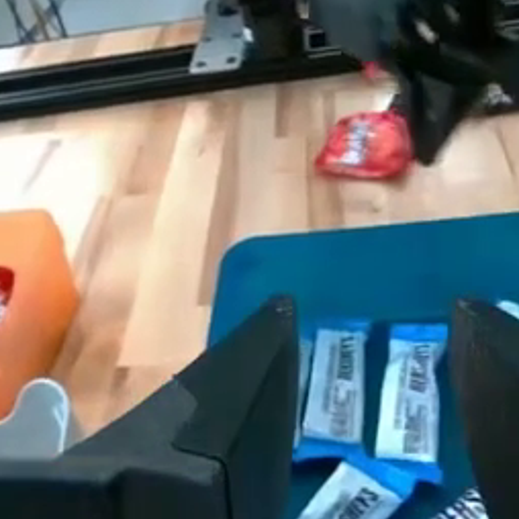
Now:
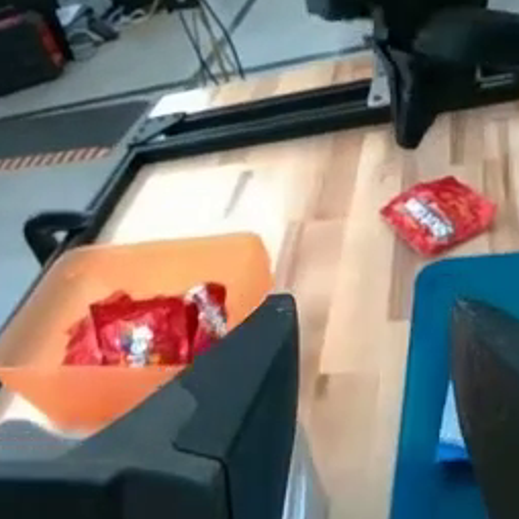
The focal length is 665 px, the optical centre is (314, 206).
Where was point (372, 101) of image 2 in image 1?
[195, 67]
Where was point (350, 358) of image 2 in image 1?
[151, 348]
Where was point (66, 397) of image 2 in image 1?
out of view
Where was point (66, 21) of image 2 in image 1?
out of view
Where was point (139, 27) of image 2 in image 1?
out of view
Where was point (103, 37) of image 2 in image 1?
out of view
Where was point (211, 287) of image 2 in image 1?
out of view
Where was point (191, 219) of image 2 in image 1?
out of view
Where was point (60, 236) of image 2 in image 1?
out of view
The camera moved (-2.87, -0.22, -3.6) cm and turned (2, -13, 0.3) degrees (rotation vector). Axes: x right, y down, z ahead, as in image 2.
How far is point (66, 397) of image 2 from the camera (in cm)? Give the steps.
Match in image 1: out of view, so can't triangulate
Depth by eye ~ 43.9 cm
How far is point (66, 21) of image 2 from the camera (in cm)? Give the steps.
Match in image 1: out of view, so can't triangulate
Depth by eye ~ 478.6 cm
